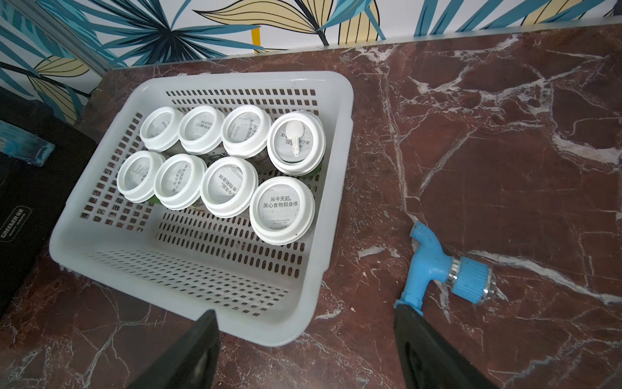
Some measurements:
wrist cam up-down from the gripper's centerline to the white perforated plastic basket seen at (343, 161) (m; use signs: + is up):
+0.018
L/R of the white perforated plastic basket seen at (343, 161) w.r.t. gripper:
right
forward reach from the gripper tips to the white perforated plastic basket seen at (343, 161) (m):
0.138
